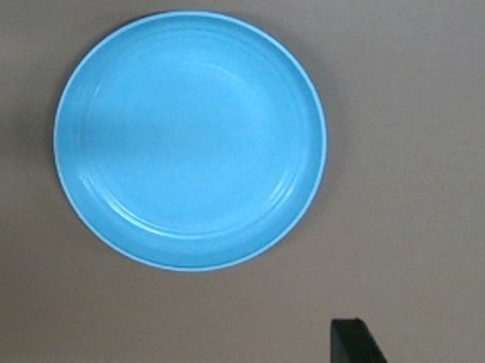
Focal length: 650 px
width of the blue plate at 189,126 in scene (inches):
7.7
